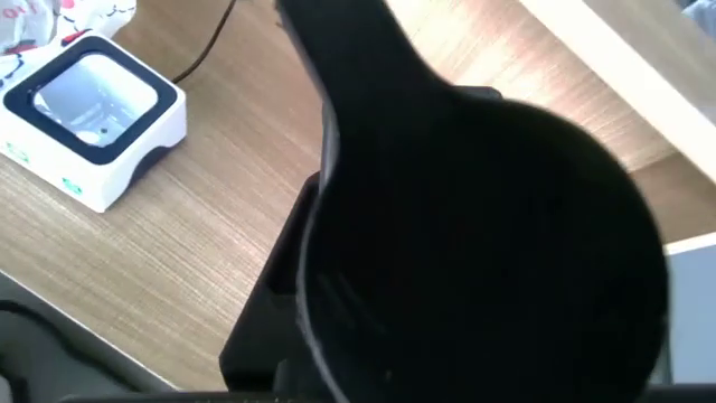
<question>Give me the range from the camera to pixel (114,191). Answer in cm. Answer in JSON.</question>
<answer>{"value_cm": 29.1}</answer>
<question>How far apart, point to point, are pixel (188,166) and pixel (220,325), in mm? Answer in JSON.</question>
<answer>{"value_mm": 146}</answer>
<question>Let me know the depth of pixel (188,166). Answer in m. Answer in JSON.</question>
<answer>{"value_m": 0.338}</answer>
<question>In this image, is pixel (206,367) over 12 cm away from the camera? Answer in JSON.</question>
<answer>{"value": true}</answer>
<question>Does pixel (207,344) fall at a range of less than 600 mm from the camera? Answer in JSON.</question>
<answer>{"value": true}</answer>
